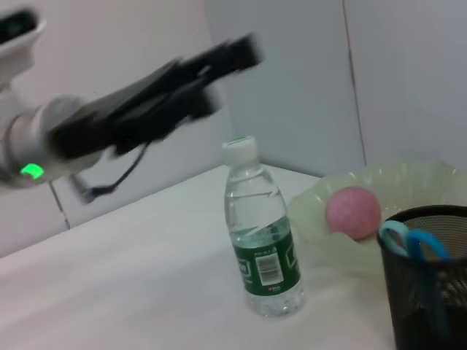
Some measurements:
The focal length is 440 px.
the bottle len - 18.1 cm
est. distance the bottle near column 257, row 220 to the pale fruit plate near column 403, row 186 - 24.8 cm
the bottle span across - 5.6 cm
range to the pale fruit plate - 56.2 cm
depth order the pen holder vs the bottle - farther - the bottle
